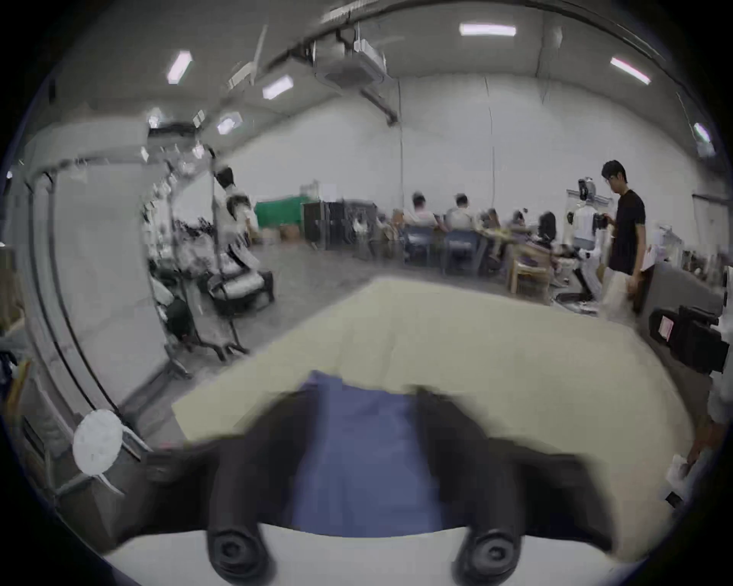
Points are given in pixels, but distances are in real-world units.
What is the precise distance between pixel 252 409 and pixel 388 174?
6.796 metres

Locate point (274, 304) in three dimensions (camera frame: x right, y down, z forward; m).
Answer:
(-1.044, 0.119, 2.317)

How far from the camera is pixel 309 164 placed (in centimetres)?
712.9

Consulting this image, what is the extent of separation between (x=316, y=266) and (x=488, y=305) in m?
3.312

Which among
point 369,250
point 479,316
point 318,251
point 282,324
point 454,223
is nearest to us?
point 479,316

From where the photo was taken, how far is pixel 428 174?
17.599 feet

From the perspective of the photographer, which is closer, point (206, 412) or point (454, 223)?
point (206, 412)

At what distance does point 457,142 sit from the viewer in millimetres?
4630

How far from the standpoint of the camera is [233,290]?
6.139ft

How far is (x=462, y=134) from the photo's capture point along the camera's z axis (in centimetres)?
446.9

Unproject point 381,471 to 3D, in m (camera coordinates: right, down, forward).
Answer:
(0.031, 0.370, 0.353)

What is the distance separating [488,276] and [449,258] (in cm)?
95.4

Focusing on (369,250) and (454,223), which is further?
(369,250)

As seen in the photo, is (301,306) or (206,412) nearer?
(206,412)

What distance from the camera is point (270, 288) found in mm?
2232

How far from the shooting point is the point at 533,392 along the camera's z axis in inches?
19.99

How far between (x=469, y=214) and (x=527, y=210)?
10.695ft

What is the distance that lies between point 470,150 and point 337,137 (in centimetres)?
444.4

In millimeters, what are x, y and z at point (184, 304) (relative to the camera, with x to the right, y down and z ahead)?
(-1623, 90, 1495)

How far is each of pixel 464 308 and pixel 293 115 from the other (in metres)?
9.969

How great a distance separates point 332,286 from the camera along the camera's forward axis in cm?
290.4

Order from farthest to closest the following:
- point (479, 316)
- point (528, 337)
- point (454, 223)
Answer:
point (454, 223), point (479, 316), point (528, 337)

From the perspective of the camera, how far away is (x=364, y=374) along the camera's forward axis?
64.3 centimetres
